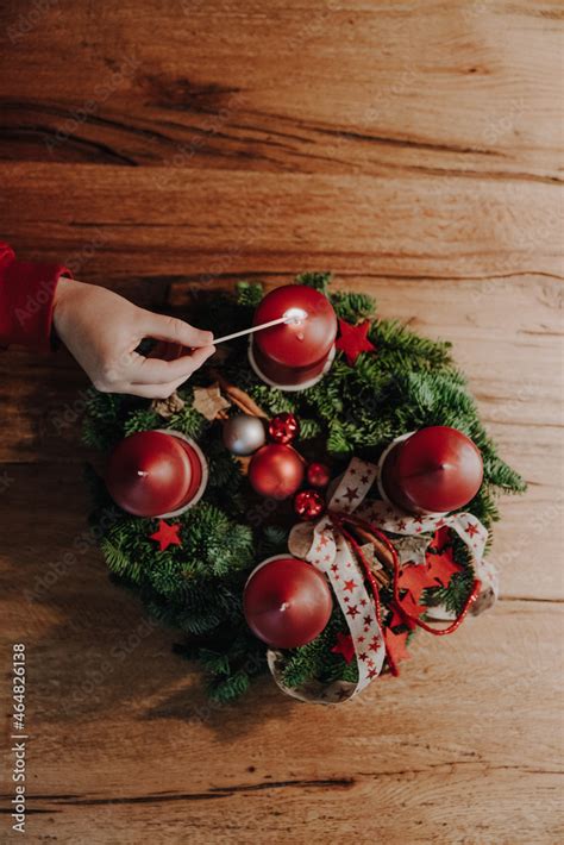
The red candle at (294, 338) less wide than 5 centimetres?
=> No
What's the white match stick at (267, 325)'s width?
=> 0.4 centimetres
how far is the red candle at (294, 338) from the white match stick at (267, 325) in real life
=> 2.2 centimetres
